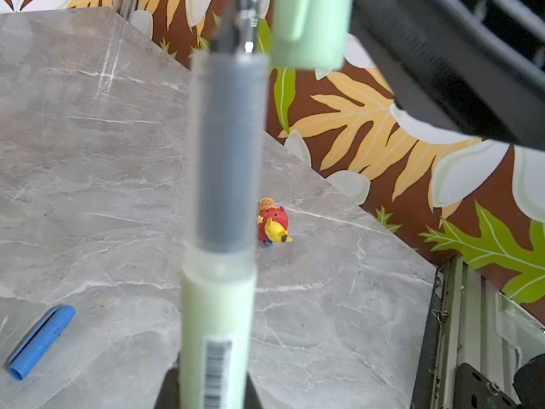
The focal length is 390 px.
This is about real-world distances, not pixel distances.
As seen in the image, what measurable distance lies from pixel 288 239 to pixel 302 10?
406 mm

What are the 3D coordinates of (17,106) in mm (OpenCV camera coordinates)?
(-301, -108, 409)

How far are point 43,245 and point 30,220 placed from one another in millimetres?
30

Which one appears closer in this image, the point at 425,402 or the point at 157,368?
the point at 157,368

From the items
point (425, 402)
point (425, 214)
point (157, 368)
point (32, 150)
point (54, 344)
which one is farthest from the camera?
point (425, 214)

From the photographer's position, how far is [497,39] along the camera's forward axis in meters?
0.08

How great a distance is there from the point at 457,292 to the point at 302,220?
24.5 centimetres

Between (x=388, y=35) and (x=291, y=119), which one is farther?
(x=291, y=119)

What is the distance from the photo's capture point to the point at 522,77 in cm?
8.0

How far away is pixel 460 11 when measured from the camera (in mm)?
71

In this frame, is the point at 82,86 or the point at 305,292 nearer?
the point at 305,292

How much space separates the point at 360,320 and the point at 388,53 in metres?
0.41

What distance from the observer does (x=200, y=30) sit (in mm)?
695

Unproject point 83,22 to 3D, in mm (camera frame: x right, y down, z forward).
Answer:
(-322, -291, 602)

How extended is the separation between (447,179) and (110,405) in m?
0.54

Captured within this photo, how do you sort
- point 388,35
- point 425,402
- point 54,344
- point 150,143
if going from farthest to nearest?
point 150,143 → point 425,402 → point 54,344 → point 388,35

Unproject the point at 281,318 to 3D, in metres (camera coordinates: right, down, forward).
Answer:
(0.005, 0.107, 0.414)

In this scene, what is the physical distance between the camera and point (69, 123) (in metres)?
0.43

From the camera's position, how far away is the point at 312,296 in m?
0.46

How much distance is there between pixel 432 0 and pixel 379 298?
48.1 centimetres

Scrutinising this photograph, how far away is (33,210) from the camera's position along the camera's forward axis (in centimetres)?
33.8

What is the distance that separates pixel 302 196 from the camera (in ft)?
1.90

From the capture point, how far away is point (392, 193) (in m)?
0.68
